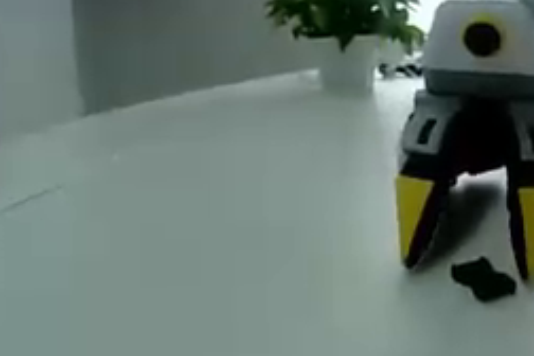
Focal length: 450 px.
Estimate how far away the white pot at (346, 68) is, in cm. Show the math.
True size ≈ 12.8 cm
Edge pixels: (318, 65), (376, 65)
Apparent size = 376 − 318 = 58 px
Depth = focal length × true size / apparent size = 450 × 12.8 / 58 = 99.3 cm
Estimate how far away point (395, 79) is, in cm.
119.9
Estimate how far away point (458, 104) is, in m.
0.27
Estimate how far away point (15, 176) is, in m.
0.45
